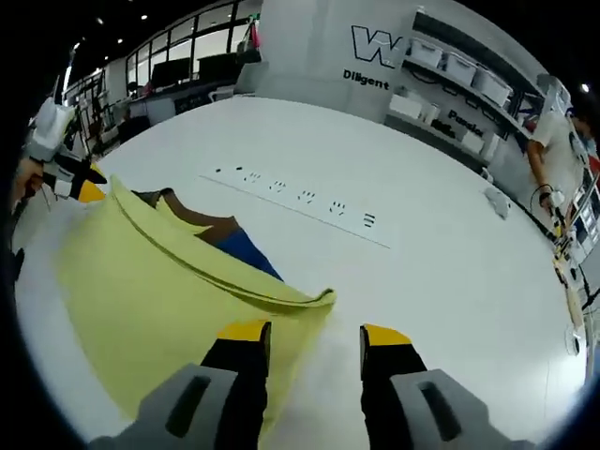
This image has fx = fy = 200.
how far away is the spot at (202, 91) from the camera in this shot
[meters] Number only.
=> 1.405
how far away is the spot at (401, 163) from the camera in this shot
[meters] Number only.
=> 0.395
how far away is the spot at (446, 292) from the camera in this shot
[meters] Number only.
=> 0.180
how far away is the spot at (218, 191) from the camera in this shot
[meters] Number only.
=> 0.235
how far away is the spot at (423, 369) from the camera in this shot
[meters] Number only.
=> 0.057
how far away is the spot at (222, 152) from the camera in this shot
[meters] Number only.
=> 0.311
